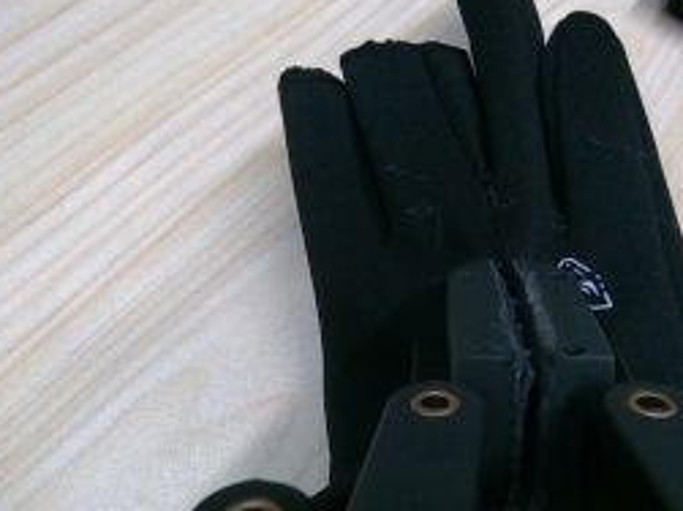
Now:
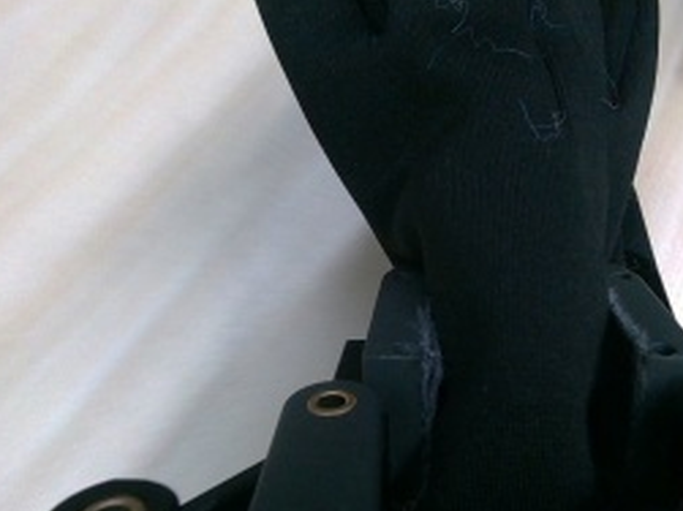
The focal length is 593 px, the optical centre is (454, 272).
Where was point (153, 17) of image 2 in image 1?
out of view
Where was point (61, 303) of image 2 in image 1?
[245, 71]
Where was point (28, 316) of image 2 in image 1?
[215, 78]
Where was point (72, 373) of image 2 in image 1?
[248, 130]
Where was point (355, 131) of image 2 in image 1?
moved
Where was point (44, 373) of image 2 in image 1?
[224, 126]
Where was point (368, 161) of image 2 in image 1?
moved
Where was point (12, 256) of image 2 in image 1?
[207, 29]
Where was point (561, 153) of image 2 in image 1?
moved
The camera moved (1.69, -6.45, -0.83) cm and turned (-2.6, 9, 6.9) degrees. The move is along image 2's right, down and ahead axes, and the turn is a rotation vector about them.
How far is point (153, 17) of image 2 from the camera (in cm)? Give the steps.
Same point in image 1: out of view, so can't triangulate
Estimated depth ≈ 20.3 cm
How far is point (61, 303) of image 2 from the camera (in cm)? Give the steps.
Same point in image 1: (245, 71)
Lens distortion: small
With the camera's turn undone = (245, 71) rotated by (2.6, -9, -6.9) degrees = (101, 59)
Disparity in y = 59 − 303 = -244 px
Pixels from centre = 59 − 272 = -213 px
Depth = (focal length × move down − pixels from centre × move ahead) / disparity = (593 × (-6.45) − (-213) × (-0.83)) / (-244) = (-3824.85 − 176.79) / (-244) = -4001.64 / (-244) = 16.4 cm
